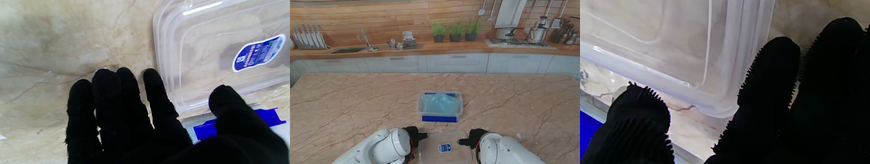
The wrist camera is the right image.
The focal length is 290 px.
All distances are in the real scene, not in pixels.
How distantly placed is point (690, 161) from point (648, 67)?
3.33 inches

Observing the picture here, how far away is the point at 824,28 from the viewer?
0.10 metres

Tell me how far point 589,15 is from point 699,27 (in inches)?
2.94

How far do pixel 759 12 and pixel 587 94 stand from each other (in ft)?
0.57

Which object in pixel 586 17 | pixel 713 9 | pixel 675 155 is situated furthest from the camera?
pixel 675 155

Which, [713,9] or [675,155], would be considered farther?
[675,155]

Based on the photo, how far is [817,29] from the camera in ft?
0.34

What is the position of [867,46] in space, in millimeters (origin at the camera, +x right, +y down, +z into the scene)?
(40, -10, 75)

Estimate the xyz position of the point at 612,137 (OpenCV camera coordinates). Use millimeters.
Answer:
(-28, 14, 78)

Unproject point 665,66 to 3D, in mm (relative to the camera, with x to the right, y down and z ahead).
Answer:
(-32, -9, 166)

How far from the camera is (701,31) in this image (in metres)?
0.14

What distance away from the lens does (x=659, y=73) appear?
17.4 cm

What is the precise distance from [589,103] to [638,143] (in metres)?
0.18

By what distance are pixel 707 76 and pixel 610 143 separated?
8.1 cm

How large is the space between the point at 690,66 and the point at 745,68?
0.03m

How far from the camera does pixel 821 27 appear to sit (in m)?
0.10

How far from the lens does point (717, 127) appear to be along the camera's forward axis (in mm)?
178

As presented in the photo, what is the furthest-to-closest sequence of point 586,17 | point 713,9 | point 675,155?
point 675,155
point 586,17
point 713,9

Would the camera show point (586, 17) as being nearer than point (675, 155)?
Yes

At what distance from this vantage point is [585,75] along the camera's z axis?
0.719ft

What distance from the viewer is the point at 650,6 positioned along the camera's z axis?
14.3 centimetres

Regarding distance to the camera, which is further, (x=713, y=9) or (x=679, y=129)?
(x=679, y=129)

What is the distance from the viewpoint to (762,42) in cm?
12.2
